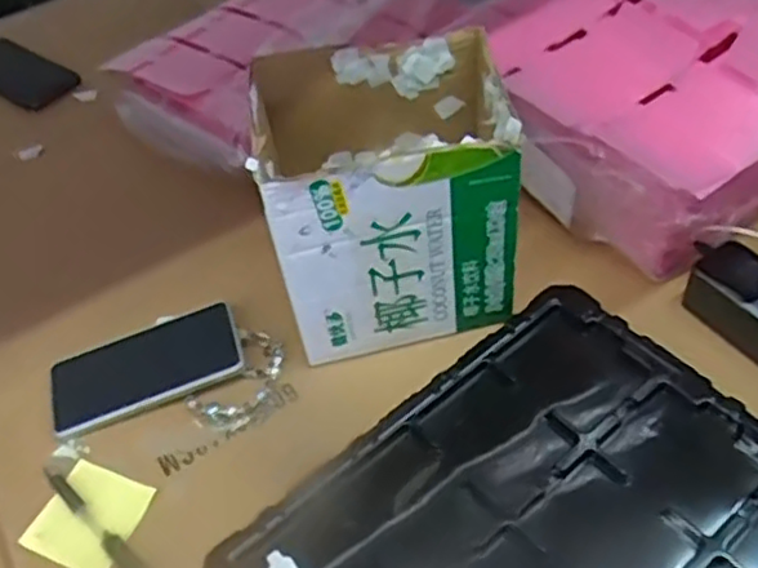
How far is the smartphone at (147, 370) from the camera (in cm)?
67.2
